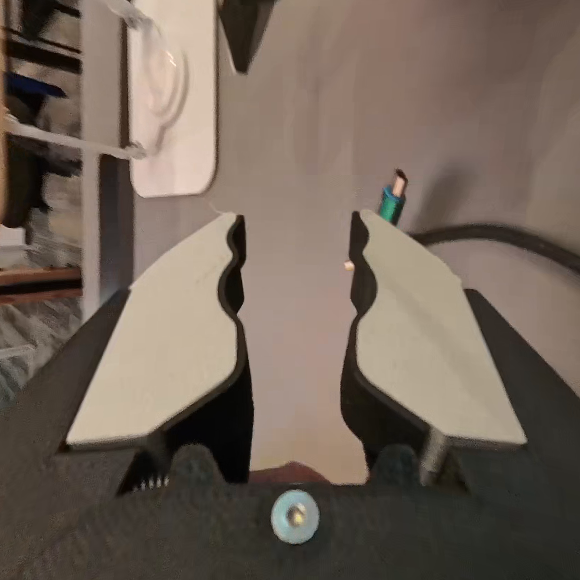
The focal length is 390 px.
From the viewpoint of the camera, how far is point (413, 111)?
0.207 meters

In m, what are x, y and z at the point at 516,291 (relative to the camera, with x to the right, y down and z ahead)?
(0.109, 0.000, 0.185)

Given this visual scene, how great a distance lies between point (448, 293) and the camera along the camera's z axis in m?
0.090

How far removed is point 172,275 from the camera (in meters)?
0.097

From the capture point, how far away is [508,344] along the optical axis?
0.256 ft

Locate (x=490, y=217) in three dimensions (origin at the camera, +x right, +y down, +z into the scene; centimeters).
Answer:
(10.0, -3.7, 18.8)

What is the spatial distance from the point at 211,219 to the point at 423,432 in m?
0.318

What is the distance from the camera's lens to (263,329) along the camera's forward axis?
322 mm

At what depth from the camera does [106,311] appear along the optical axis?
8.8 cm

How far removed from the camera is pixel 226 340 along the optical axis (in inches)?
3.17

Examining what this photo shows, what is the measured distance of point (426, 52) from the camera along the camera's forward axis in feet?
0.645

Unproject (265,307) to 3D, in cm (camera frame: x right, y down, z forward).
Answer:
(-2.0, 1.2, 31.6)

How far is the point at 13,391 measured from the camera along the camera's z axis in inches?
178.49
